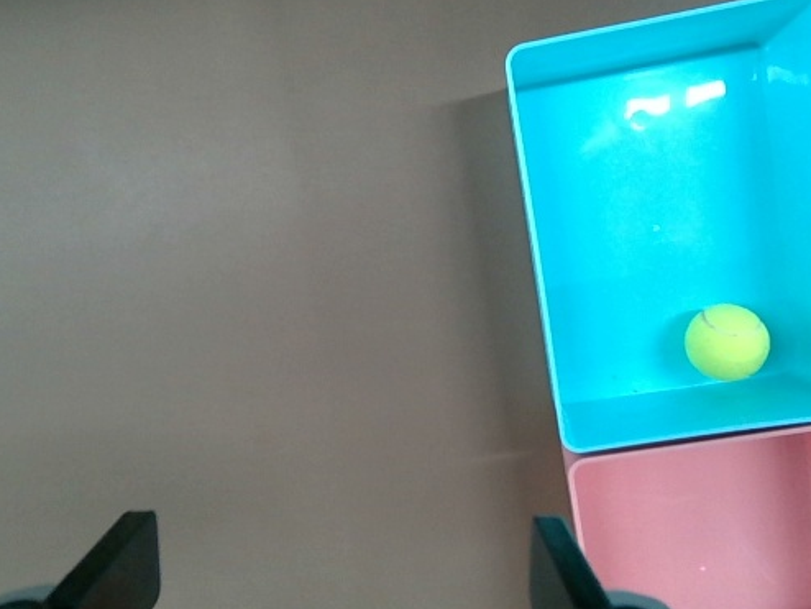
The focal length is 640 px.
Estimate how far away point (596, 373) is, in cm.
59.3
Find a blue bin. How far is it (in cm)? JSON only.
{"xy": [688, 161], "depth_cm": 56.5}
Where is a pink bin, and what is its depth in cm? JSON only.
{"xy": [754, 531], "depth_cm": 59.4}
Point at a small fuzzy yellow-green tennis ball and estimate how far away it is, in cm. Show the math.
Position in the image: (728, 338)
Opposite edges: (727, 304), (727, 380)
Span in pixels = 380 − 304 = 76 px
True span ≈ 6.5 cm
Depth = focal length × true span / span in pixels = 640 × 6.5 / 76 = 54.7 cm
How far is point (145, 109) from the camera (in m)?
0.61
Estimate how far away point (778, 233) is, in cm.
56.3
